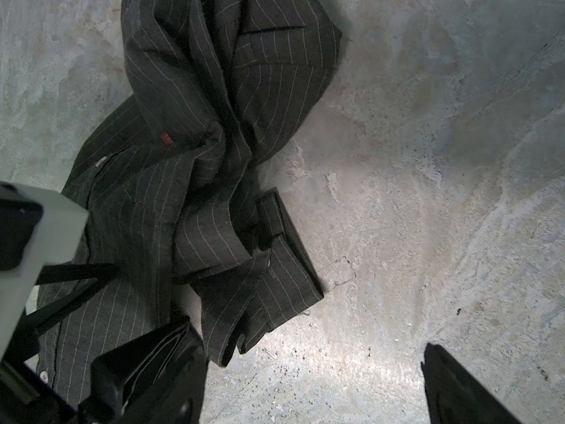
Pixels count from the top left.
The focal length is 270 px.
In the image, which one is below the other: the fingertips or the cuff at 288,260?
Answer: The fingertips.
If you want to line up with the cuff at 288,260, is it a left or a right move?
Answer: Left.
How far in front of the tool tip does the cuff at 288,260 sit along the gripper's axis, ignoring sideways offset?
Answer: 12.9 cm.
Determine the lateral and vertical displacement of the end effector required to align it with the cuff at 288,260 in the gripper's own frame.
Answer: Left 1.8 cm / down 5.9 cm.
